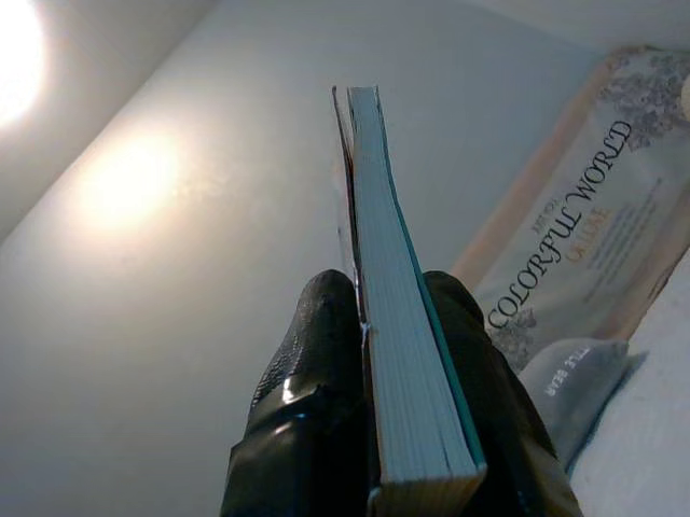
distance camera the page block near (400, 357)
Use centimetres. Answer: Roughly 6.3 centimetres.
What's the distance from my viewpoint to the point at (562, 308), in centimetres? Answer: Close to 100.2 centimetres.
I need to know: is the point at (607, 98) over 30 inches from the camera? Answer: Yes
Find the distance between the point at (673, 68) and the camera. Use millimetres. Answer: 1109 millimetres, roughly.
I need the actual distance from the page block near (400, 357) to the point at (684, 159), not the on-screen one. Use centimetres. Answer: Straight line: 127.0 centimetres.
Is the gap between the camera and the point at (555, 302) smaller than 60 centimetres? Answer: No
